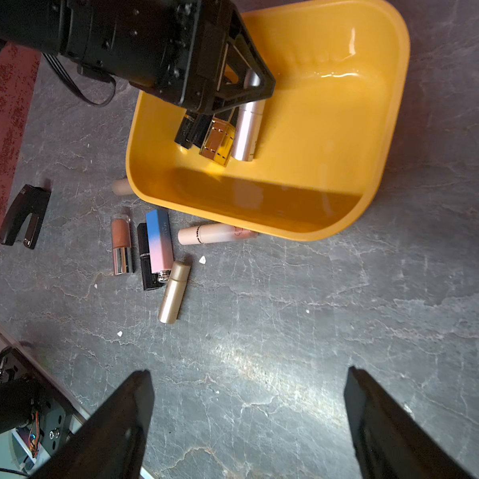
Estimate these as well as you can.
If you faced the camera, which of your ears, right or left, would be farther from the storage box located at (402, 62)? right
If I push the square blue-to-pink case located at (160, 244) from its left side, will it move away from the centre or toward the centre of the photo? toward the centre
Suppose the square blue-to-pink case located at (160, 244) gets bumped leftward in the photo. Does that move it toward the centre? no
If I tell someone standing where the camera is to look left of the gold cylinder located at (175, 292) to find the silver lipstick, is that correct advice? no
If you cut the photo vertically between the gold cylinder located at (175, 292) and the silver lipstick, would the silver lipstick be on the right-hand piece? yes
